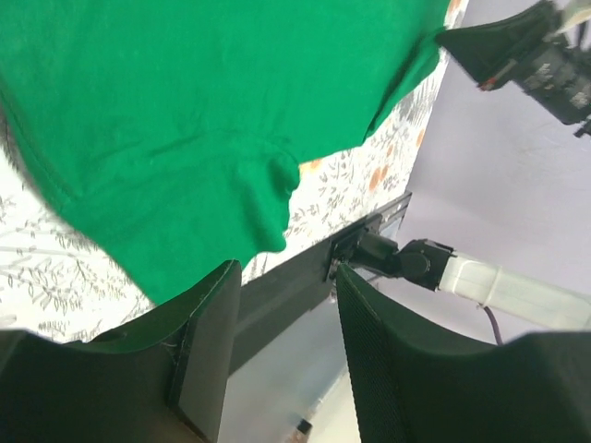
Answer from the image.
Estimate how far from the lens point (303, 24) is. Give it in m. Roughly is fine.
0.27 metres
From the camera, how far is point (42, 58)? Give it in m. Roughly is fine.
0.14 metres
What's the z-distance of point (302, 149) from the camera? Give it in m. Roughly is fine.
0.34 metres
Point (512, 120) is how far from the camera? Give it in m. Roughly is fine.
0.68 metres
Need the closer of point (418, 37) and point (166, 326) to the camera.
point (166, 326)
